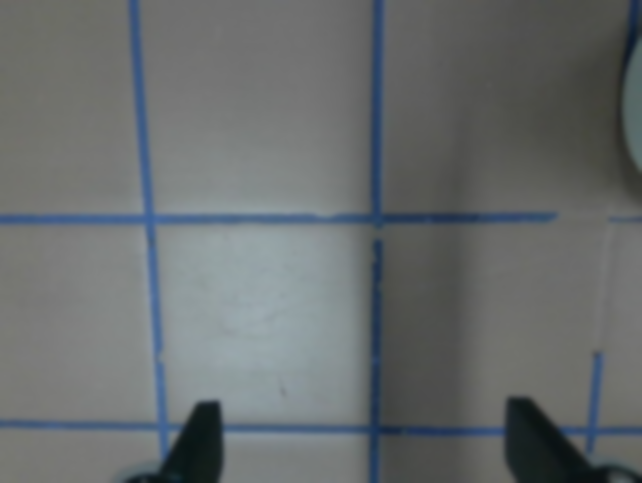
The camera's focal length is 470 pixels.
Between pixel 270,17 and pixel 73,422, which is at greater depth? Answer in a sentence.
It would be pixel 73,422.

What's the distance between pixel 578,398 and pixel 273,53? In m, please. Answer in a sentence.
It's about 0.442 m.

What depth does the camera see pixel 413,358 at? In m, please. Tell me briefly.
0.463 m.

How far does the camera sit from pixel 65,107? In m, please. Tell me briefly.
0.431 m, roughly.

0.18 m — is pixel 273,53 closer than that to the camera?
No.

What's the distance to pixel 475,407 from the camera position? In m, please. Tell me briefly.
Looks like 0.470 m.

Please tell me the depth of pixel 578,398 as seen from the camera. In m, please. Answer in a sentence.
It's roughly 0.465 m from the lens.

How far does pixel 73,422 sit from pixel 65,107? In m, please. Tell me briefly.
approx 0.315 m

